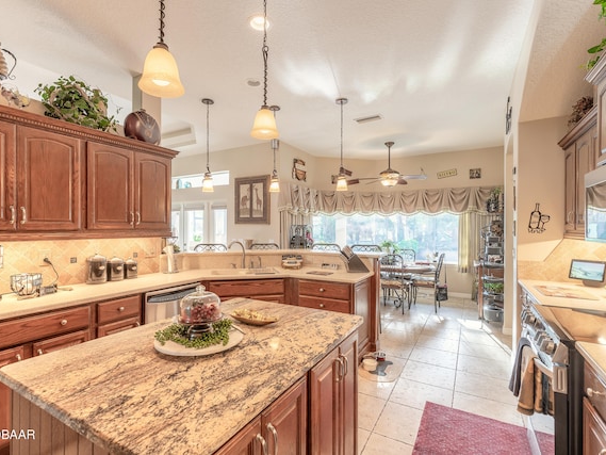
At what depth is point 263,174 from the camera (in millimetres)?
5808

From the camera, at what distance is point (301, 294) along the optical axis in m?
3.46

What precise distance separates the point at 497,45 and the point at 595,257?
85.2 inches

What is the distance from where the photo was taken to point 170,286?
2881 millimetres

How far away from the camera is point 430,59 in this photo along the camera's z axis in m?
2.95

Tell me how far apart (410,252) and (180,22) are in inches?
243

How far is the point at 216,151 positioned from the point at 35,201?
14.4ft

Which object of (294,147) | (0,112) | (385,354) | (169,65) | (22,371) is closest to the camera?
(22,371)

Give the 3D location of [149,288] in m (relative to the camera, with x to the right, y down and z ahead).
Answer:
(-1.41, 0.56, 2.67)

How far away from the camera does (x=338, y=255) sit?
153 inches

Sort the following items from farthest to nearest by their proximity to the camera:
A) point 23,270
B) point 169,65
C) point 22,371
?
point 23,270 → point 169,65 → point 22,371

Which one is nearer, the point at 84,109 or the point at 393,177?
the point at 84,109

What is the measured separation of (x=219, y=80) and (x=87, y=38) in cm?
124

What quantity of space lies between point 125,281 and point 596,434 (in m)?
3.39

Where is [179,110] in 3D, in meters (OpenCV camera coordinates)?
(-1.79, -1.69, 4.21)

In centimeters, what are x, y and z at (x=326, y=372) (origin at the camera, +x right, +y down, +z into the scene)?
(11, 68, 139)

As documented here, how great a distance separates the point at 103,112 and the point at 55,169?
2.70ft

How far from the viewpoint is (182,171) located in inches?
283

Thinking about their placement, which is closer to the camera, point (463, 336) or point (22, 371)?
point (22, 371)

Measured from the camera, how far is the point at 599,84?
2.00 meters

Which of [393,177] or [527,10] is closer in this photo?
[527,10]

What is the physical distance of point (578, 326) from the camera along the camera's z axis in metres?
1.73

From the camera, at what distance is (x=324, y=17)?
7.74ft
